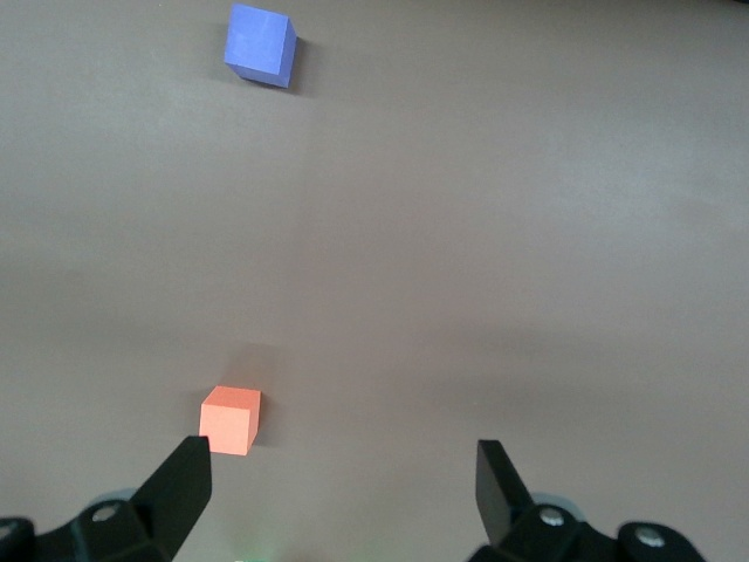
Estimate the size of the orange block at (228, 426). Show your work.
Real size: about 8.0 cm
Edge pixels: (225, 452), (233, 388)
Size in the image = sqrt((233 - 225)^2 + (452 - 388)^2) = 64 px
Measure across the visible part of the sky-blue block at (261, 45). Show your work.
Real size: about 7.2 cm
Edge pixels: (227, 38), (293, 53)
Size in the image = sqrt((293 - 227)^2 + (53 - 38)^2) = 68 px
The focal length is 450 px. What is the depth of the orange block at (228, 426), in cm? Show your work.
Depth = focal length * real size / size in the image = 450 * 8.0 / 64 = 56.2 cm
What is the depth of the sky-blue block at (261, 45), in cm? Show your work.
Depth = focal length * real size / size in the image = 450 * 7.2 / 68 = 47.6 cm
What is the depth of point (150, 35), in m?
0.53
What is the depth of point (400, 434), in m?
0.63
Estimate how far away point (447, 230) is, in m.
0.58
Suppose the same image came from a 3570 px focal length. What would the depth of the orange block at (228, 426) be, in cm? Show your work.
Depth = focal length * real size / size in the image = 3570 * 8.0 / 64 = 446.2 cm
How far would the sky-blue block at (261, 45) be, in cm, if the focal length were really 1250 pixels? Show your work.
Depth = focal length * real size / size in the image = 1250 * 7.2 / 68 = 132.4 cm
